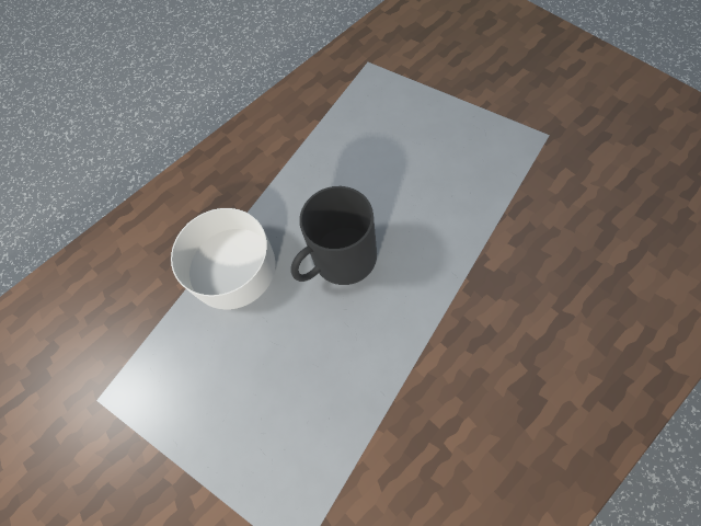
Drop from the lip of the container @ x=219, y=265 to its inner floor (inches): 2.1 in
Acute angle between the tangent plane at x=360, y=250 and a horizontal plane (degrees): 90°
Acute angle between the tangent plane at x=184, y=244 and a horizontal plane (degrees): 88°
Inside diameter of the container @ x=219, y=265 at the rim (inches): 5.0 in
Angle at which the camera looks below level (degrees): 65°
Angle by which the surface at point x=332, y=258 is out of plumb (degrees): 0°
